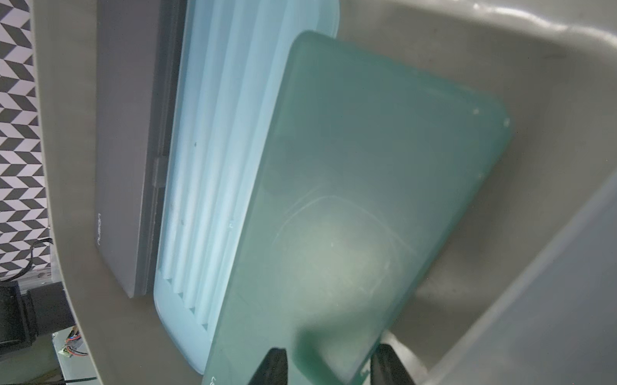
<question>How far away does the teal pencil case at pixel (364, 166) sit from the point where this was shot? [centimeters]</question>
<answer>~7.5 cm</answer>
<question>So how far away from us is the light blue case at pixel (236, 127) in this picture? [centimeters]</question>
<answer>~11.8 cm</answer>
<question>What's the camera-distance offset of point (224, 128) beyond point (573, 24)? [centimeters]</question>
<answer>~6.0 cm</answer>
